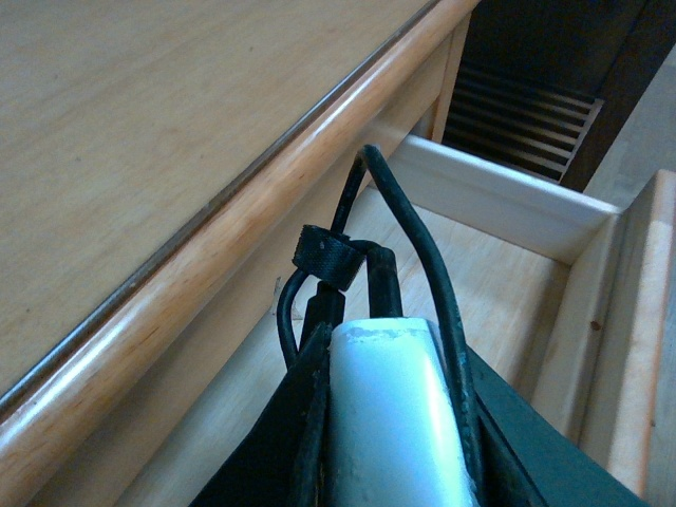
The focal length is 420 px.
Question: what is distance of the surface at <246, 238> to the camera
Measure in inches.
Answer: 5.6 in

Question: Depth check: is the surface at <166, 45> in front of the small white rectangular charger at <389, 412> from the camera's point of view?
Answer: no

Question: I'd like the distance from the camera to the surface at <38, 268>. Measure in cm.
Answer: 12.3 cm

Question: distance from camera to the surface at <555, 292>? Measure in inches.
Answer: 12.3 in

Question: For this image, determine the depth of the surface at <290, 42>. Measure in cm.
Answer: 20.4 cm

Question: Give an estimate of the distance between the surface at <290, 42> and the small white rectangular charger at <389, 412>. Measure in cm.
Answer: 19.0 cm

